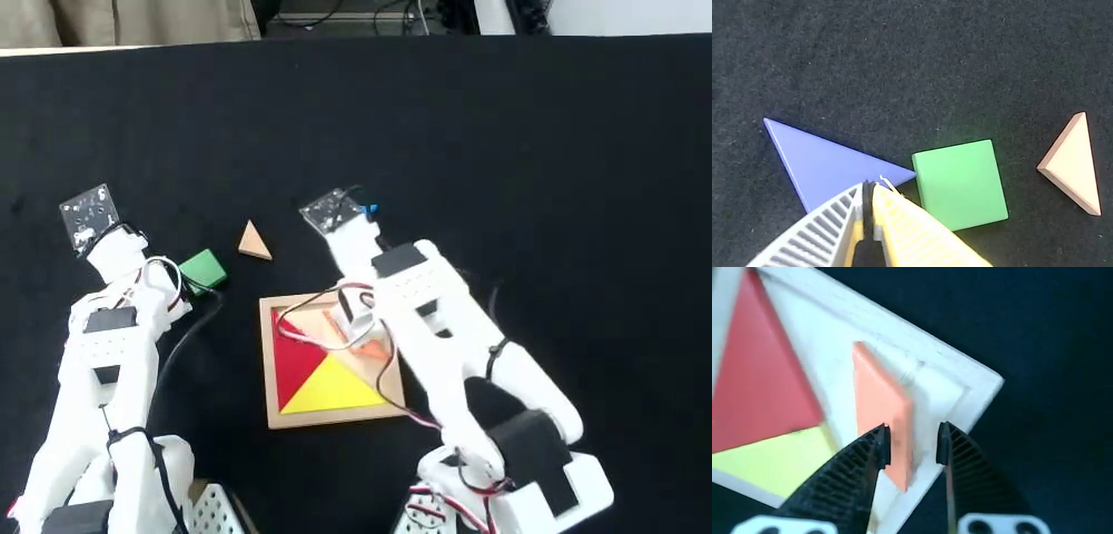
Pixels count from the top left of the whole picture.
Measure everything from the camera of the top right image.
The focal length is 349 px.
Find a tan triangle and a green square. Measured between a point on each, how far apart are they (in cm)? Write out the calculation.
Tan triangle: pixel (1073, 164), depth ≈ 15.9 cm
Green square: pixel (960, 183), depth ≈ 14.7 cm
Offset across the image ≈ 5.4 cm
Depth offset = 15.9 − 14.7 = 1.2 cm
Distance = √(offset across the image² + depth offset²) = √(5.4² + 1.2²) = 5.5 cm
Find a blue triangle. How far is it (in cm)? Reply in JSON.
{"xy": [822, 164], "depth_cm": 14.0}
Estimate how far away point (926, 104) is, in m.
0.16
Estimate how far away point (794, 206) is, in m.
0.14
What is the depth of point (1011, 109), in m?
0.17
